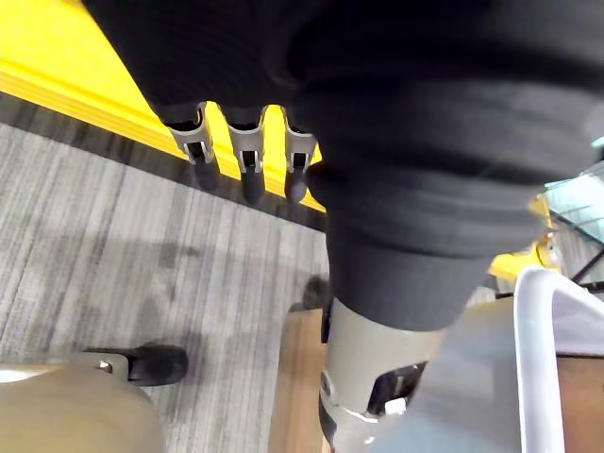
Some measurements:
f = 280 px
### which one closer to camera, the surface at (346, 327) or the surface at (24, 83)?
The surface at (346, 327)

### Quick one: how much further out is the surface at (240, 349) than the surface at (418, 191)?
21.2in

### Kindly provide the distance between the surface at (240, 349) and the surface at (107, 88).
20.0in

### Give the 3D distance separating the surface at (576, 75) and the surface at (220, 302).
24.8in

